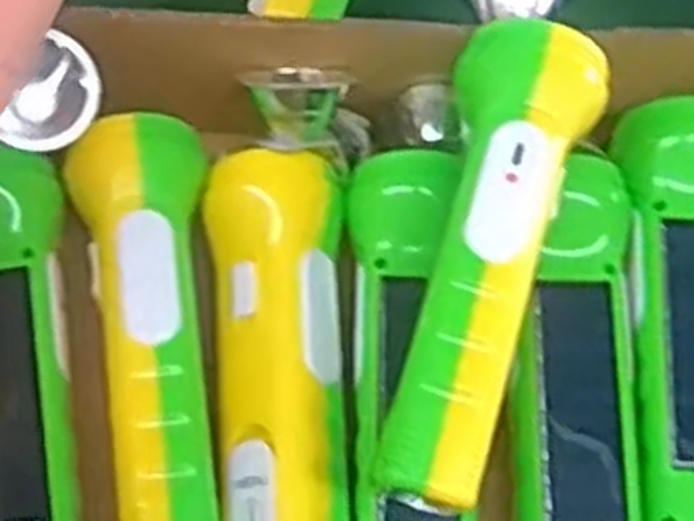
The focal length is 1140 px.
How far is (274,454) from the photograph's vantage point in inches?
14.94

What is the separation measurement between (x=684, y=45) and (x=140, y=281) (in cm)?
21.6

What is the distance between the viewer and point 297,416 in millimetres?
382

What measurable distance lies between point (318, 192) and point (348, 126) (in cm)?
4.3

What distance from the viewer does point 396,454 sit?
35.0 cm

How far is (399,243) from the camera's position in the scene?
1.349ft

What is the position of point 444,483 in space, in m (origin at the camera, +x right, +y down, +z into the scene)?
(0.029, 0.068, 0.346)

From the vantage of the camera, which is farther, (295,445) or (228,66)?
(228,66)

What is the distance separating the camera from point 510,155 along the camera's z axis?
37.3 cm

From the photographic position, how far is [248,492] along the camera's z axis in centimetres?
38.0

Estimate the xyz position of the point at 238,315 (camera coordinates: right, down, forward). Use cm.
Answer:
(-3.9, 2.0, 40.0)

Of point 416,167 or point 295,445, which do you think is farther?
point 416,167

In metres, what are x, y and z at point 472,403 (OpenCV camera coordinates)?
(0.038, 0.044, 0.350)

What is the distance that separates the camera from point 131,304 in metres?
0.39

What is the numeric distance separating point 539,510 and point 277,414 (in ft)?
0.31

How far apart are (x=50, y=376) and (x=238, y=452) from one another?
70 mm

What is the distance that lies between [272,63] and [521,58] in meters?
0.10

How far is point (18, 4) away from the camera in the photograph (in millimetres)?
349

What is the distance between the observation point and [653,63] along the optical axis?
430 millimetres

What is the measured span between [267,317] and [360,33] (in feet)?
0.36
